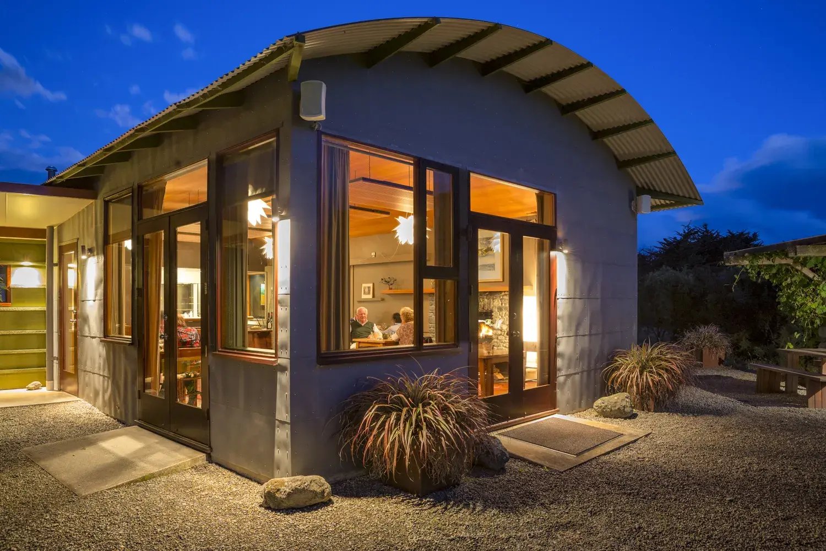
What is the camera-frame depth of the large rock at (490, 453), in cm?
458.2
